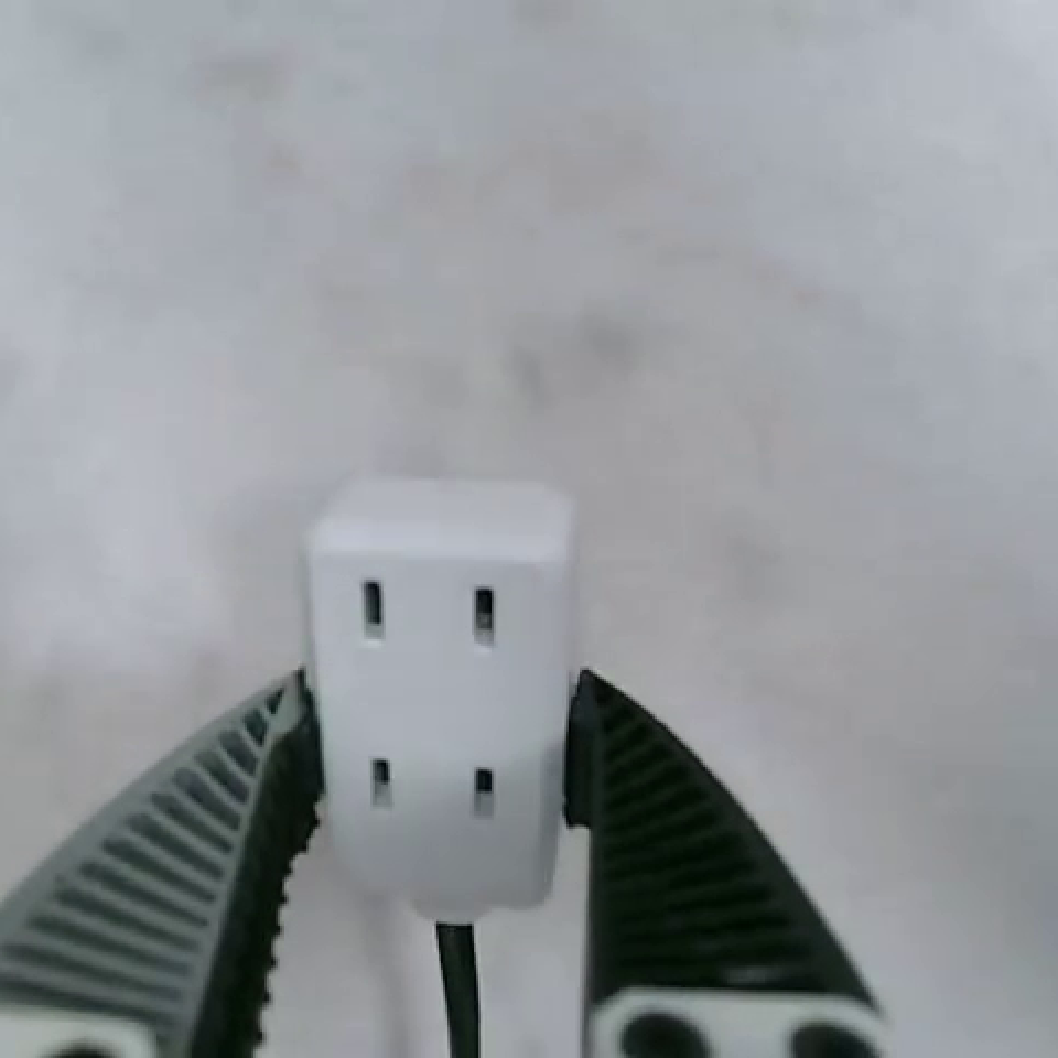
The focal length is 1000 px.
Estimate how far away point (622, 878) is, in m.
0.093
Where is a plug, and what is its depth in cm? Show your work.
Pixel: (439, 583)
Opposite edges: (315, 702), (566, 698)
Span in the image = √((566 − 315)² + (702 − 698)²) = 251 px
Real span ≈ 2.8 cm
Depth = focal length × real span / span in the image = 1000 × 2.8 / 251 = 11.2 cm
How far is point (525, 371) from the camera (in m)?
0.119
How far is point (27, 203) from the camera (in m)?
0.115
